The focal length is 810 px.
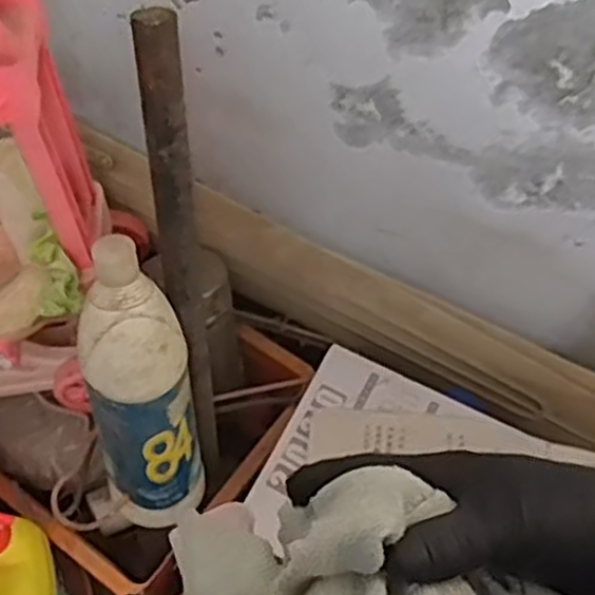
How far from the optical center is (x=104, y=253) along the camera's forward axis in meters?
0.49

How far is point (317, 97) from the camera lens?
51.8 centimetres

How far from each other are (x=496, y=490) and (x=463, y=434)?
284 mm

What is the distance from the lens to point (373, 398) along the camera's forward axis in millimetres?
625

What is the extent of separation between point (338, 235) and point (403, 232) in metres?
0.05

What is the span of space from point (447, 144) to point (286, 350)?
10.28 inches

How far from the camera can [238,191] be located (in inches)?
24.64

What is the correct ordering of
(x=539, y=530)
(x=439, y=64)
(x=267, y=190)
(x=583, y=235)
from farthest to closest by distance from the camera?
(x=267, y=190)
(x=583, y=235)
(x=439, y=64)
(x=539, y=530)

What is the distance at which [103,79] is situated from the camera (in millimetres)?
592

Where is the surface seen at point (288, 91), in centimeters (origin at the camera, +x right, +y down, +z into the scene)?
(-0.6, -13.1, 52.5)

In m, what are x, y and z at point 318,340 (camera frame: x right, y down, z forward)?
(0.018, 0.037, 0.703)

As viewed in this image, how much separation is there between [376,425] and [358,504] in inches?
12.92

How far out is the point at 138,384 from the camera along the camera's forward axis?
51.1 cm

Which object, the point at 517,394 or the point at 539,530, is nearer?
the point at 539,530

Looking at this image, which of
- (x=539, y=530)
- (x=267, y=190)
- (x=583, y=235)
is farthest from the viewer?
(x=267, y=190)

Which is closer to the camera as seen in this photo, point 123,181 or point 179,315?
point 179,315

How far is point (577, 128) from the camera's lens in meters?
0.45

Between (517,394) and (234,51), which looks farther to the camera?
(517,394)

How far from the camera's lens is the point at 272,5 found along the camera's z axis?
475 mm

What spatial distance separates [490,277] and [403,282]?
0.06 meters

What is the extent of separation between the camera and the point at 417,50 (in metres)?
0.46

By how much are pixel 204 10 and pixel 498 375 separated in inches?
13.48

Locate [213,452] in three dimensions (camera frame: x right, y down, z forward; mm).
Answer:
(-67, 125, 641)
